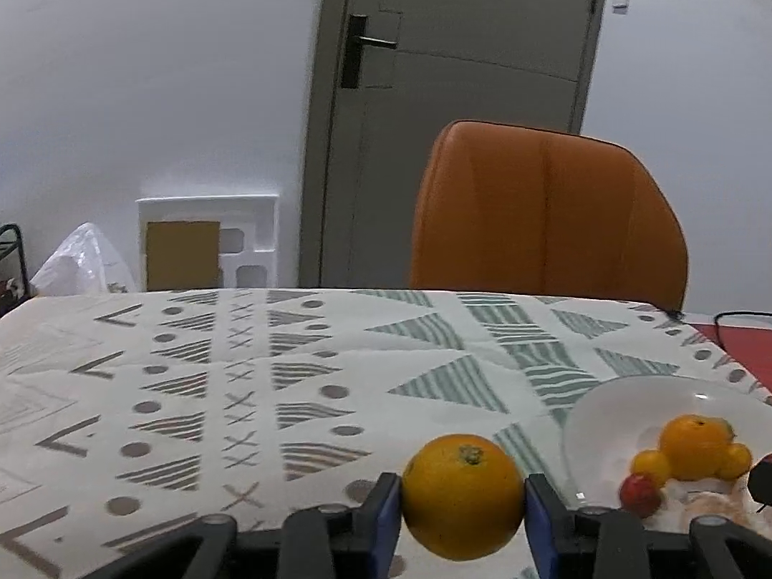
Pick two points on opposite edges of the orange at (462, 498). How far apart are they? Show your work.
Real size ≈ 3.6 cm
Endpoints: (462, 434), (462, 561)
Size in pixels = 561 - 434 = 127 px
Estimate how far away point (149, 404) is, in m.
0.295
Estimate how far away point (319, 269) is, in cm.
167.3
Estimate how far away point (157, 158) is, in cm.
134.6
